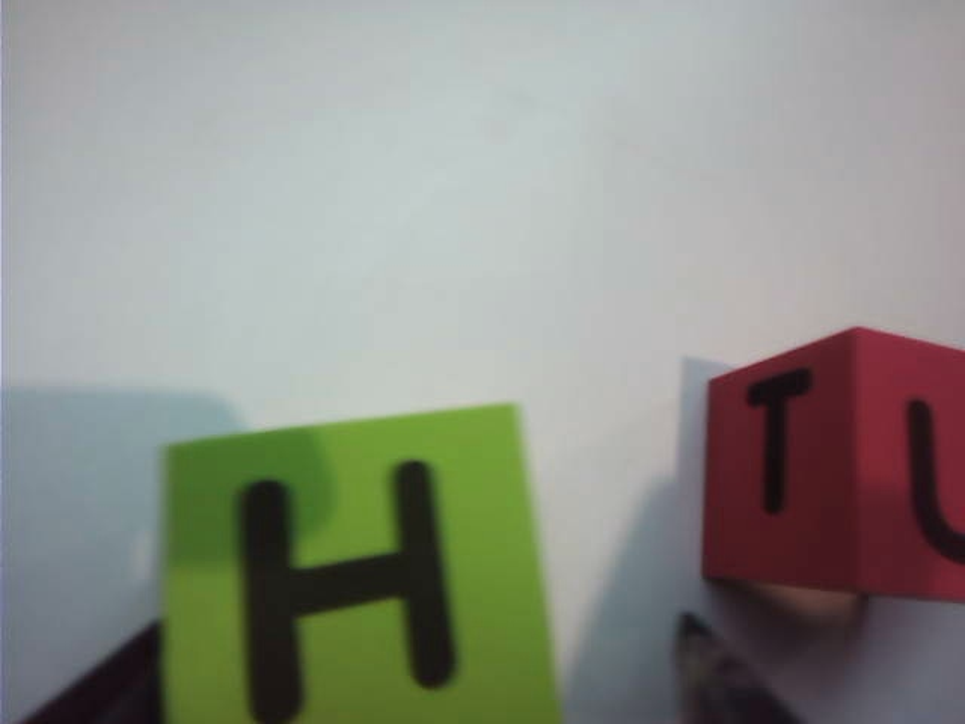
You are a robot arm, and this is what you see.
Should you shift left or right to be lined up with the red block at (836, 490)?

right

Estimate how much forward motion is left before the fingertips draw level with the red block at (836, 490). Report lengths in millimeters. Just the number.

38

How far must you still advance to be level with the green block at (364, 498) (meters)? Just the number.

0.011

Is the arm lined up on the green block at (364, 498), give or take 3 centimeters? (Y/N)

Y

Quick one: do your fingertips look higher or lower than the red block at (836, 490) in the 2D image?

lower

